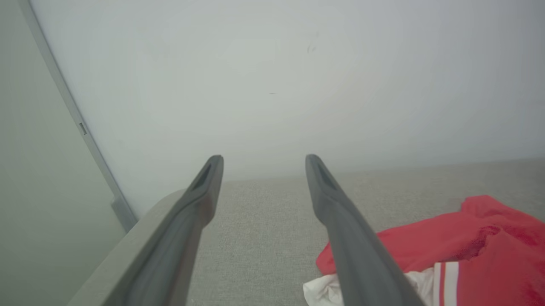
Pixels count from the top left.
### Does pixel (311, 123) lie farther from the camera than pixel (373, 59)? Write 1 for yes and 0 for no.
1

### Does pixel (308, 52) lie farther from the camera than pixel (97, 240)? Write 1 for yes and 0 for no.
0

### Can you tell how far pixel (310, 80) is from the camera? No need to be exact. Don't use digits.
Fifty-two centimetres

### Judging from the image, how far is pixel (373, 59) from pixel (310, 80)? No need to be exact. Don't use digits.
Fifteen centimetres

